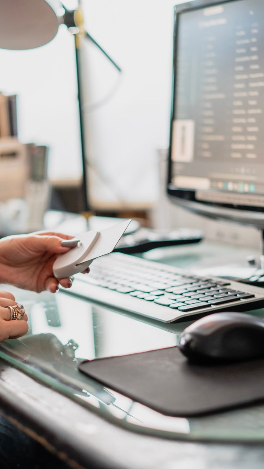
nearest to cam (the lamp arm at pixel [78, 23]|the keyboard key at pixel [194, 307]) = the keyboard key
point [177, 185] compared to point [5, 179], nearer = point [177, 185]
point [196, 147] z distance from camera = 1.17 metres
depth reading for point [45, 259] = 1.06 metres
